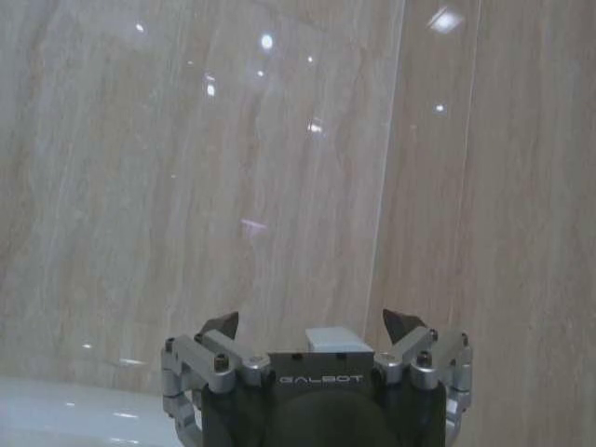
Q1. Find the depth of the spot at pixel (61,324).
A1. ~50 cm

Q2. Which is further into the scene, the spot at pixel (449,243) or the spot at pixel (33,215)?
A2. the spot at pixel (33,215)

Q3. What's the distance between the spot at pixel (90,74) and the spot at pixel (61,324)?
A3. ~34 cm

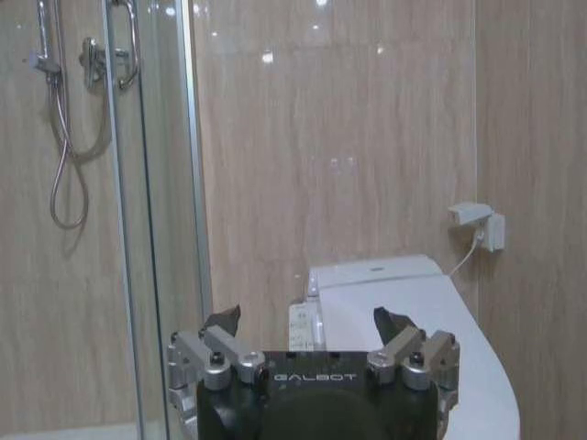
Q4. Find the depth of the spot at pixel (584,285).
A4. ~70 cm

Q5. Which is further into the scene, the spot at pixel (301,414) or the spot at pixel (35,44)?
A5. the spot at pixel (35,44)

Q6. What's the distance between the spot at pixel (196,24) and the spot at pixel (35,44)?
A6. ~55 cm

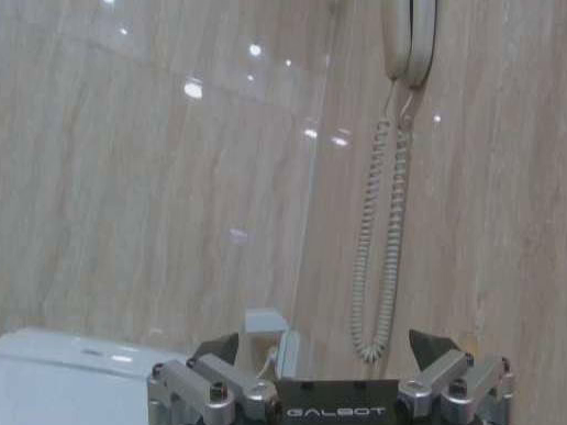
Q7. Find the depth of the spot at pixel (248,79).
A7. ~111 cm

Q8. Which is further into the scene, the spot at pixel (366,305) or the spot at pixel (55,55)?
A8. the spot at pixel (55,55)

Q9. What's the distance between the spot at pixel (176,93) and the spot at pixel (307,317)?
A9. ~61 cm

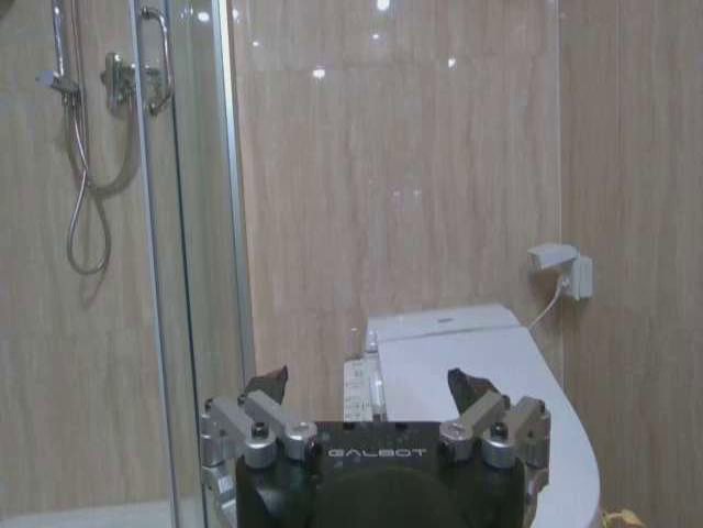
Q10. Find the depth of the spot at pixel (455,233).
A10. ~112 cm

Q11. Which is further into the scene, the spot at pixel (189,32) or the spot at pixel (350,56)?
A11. the spot at pixel (350,56)

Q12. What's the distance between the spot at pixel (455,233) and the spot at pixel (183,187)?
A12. ~77 cm

